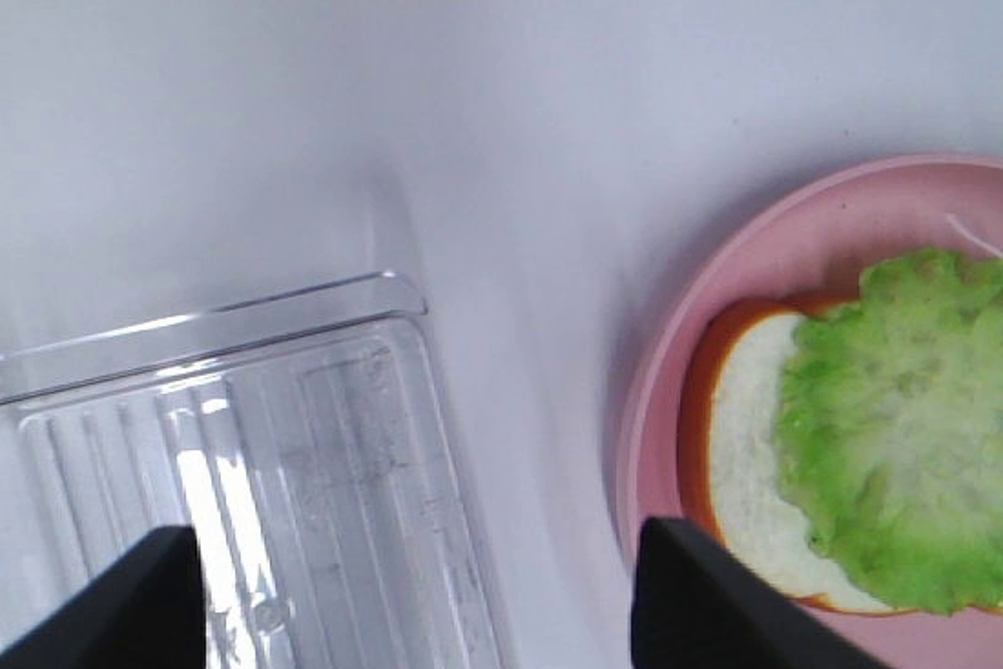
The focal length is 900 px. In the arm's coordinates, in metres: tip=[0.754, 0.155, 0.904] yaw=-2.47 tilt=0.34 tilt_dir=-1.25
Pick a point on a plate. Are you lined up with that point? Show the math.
Plate: pixel (876, 210)
Going straight down, the gripper lands at: (341, 422)
Gap right in the image ~ 0.172 m
Gap up in the image ~ 0.072 m
Image right, in the arm's axes = (cos(yaw), sin(yaw)) = (cos(-2.47), sin(-2.47)) = (-0.783, -0.622)
Image up, in the arm's axes = (-sin(yaw), cos(yaw)) = (0.622, -0.783)
Move = gap right * image right + gap up * image up = 0.172 * (-0.783, -0.622) + 0.072 * (0.622, -0.783) = (-0.090, -0.163) m
New position = tip + move = (0.754, 0.155) + (-0.090, -0.163) = (0.664, -0.008) m
Distance to move = sqrt((-0.090)**2 + (-0.163)**2) = 0.186 m
Lined up (within 0.02 m)? 0.186 >= 0.02, so no
